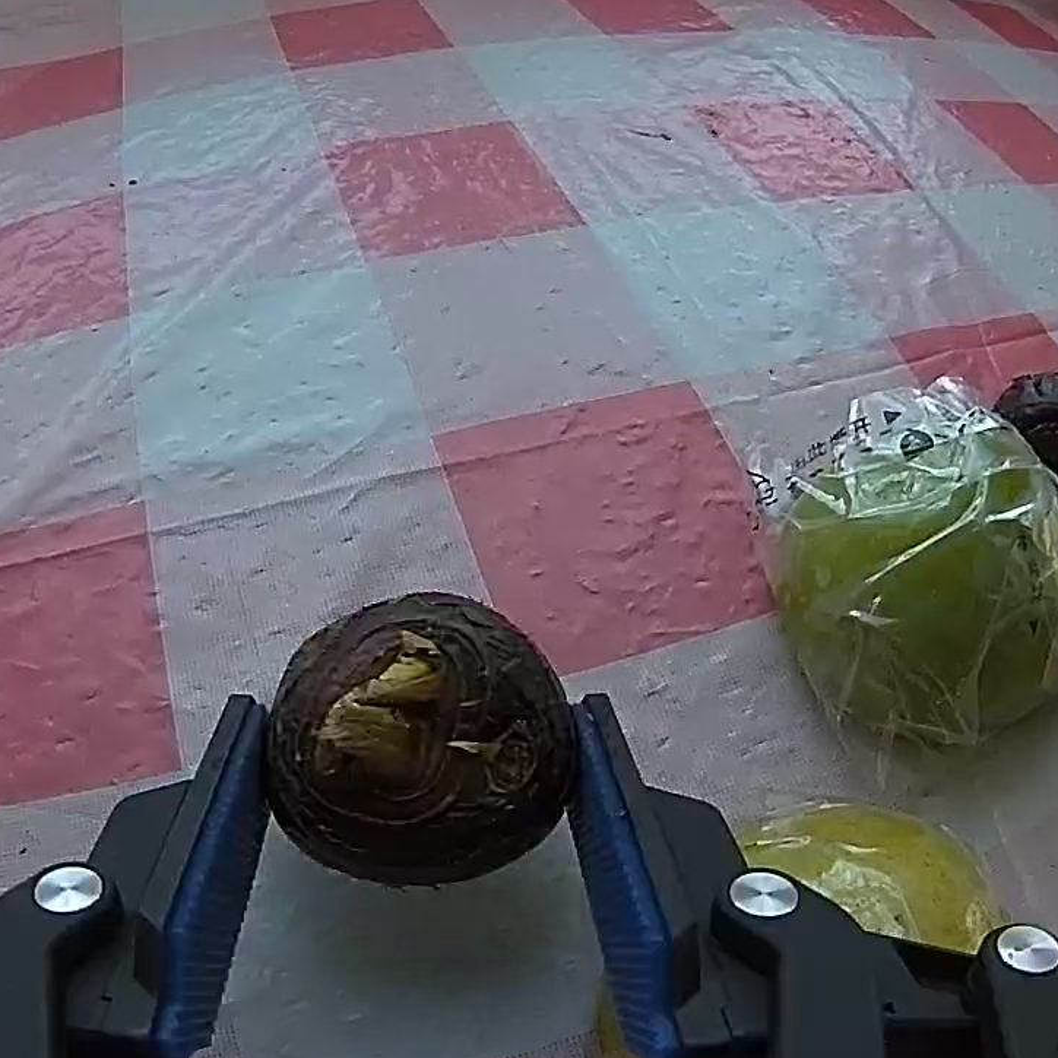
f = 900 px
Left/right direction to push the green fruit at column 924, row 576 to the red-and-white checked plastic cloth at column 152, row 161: left.
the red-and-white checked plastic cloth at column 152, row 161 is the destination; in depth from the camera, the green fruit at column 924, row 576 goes farther
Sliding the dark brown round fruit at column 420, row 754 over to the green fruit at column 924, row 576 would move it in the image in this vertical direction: up.
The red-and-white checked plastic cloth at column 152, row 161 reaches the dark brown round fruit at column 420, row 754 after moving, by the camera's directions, 7.9 centimetres right, 13.0 centimetres down and 13.8 centimetres back.
